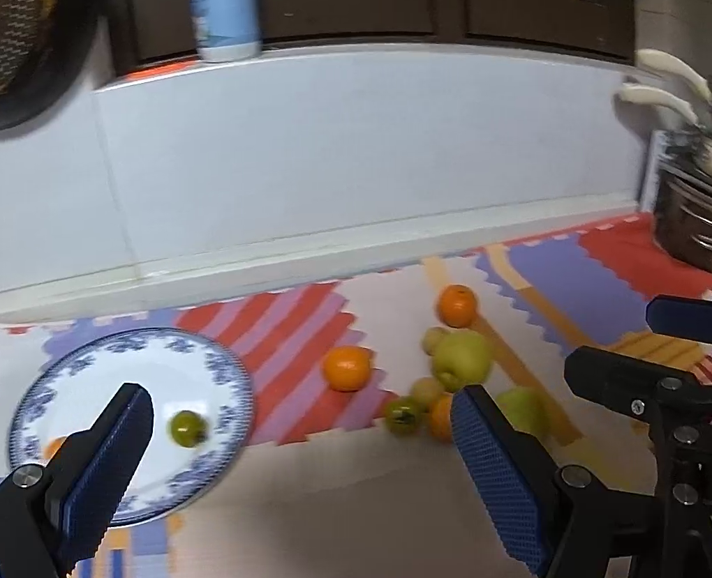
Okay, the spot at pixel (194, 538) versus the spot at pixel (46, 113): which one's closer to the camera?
the spot at pixel (194, 538)
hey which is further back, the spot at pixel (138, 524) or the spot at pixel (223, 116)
the spot at pixel (223, 116)
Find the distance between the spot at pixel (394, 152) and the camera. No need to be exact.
roughly 17 inches
